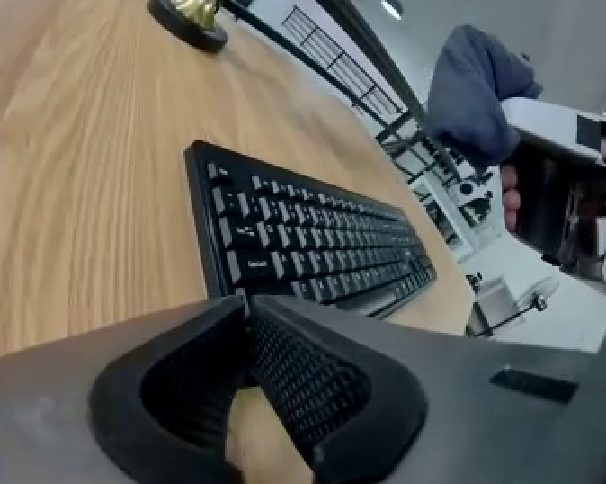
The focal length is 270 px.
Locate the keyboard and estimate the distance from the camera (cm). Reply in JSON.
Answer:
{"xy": [308, 233], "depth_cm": 19.5}

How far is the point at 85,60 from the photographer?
11.9cm

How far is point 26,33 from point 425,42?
6.31m

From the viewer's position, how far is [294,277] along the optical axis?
161 millimetres

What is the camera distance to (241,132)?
23.7 centimetres

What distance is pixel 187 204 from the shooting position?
14.6 centimetres

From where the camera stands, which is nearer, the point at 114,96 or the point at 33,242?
the point at 33,242

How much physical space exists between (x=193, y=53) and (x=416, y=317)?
1.346 ft

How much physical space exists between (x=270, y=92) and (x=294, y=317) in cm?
37.2

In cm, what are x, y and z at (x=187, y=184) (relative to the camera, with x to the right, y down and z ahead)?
(-6.9, -3.3, 15.3)

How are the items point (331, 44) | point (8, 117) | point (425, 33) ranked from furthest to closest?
point (331, 44) > point (425, 33) > point (8, 117)

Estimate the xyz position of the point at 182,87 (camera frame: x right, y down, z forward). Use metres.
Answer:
(-0.104, -0.135, 0.196)

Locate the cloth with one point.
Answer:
[479, 92]

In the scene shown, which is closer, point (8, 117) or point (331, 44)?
point (8, 117)

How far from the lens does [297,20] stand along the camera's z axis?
16.474ft

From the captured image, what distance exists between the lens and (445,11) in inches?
140.62

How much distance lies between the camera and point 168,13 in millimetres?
216

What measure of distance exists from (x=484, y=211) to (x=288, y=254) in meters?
4.21

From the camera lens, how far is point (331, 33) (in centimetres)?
512.5
